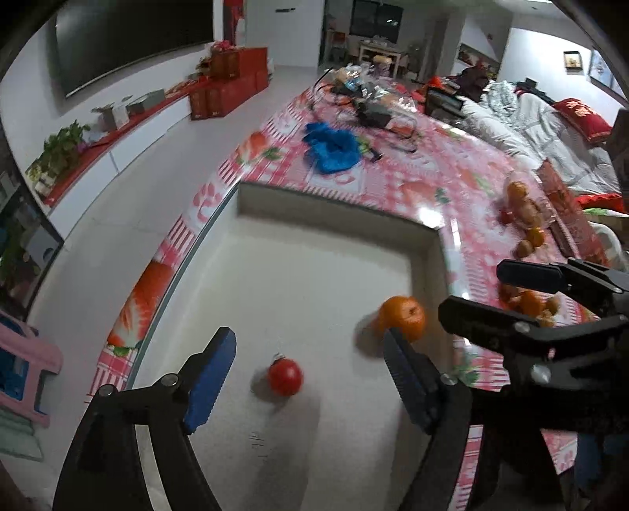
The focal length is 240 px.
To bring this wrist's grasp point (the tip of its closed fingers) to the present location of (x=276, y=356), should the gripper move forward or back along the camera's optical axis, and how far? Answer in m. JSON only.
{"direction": "forward", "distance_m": 0.031}

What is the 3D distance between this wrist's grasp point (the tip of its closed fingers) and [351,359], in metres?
0.056

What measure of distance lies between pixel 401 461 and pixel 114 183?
1729 mm

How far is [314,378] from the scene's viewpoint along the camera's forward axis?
0.155 metres

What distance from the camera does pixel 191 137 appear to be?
55.53 inches

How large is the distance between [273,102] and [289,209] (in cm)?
228.2

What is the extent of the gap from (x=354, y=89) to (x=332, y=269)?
3.059 feet

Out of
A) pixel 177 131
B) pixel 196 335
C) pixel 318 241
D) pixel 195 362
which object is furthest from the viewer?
pixel 177 131

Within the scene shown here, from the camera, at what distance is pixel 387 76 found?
2.706 feet

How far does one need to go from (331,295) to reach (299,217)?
85 mm

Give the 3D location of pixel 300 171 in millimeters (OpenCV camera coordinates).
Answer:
(-10, -125, 296)

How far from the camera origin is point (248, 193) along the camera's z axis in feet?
0.731

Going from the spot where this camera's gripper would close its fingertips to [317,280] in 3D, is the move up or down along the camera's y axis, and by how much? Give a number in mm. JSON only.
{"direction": "up", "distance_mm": 24}

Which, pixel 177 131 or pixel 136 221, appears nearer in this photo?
pixel 136 221

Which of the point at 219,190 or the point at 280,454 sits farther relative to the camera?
the point at 219,190

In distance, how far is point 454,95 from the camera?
0.704 m

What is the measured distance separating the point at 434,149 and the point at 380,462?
0.505 m

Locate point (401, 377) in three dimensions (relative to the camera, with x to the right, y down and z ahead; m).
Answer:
(0.038, 0.045, 0.085)

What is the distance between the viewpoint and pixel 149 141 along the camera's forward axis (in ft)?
4.116

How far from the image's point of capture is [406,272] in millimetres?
212

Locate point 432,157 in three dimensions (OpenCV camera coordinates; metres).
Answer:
(0.228, -0.202, 0.365)

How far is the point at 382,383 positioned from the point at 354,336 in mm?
42

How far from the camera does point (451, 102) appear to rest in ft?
2.323

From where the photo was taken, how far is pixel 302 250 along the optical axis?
21.7 centimetres

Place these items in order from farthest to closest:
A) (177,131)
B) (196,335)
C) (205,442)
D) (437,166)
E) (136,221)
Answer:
(177,131)
(136,221)
(437,166)
(196,335)
(205,442)

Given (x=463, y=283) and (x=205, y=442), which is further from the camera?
(x=463, y=283)

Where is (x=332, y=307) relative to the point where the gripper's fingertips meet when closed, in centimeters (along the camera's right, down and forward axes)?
(2.0, -0.3, 5.7)
